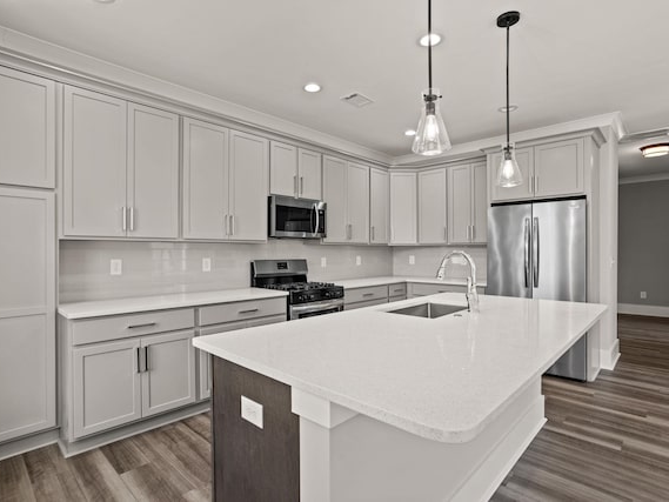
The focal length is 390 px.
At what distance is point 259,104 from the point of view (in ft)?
11.2

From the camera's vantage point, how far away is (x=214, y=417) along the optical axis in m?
1.57

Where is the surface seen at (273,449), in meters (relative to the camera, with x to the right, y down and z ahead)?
(-0.20, 0.65, 1.27)

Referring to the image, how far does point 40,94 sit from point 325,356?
247cm

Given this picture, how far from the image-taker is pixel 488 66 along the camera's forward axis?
2.77 m

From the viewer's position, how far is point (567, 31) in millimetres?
2351

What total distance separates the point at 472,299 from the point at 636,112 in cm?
303

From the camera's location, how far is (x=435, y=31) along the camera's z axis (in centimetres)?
233

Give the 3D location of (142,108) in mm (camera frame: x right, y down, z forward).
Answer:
(-1424, -1056, 2837)

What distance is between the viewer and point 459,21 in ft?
7.35

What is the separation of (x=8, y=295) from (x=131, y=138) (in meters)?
1.29

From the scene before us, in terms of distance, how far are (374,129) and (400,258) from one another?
2117 mm

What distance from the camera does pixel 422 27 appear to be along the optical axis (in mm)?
2287

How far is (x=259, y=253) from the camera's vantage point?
3.94 metres

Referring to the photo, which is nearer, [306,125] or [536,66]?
[536,66]

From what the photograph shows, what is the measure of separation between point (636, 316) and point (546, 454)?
622 cm

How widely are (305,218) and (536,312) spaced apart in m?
2.42

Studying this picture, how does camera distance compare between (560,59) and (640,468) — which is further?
(560,59)

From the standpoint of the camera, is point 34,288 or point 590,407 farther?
point 590,407

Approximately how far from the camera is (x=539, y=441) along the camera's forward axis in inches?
100

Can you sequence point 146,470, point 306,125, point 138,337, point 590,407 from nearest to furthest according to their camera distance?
point 146,470 < point 138,337 < point 590,407 < point 306,125

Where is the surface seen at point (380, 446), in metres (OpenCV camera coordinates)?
(0.16, 0.69, 1.38)

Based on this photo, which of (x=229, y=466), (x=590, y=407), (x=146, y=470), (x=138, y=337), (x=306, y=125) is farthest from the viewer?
(x=306, y=125)
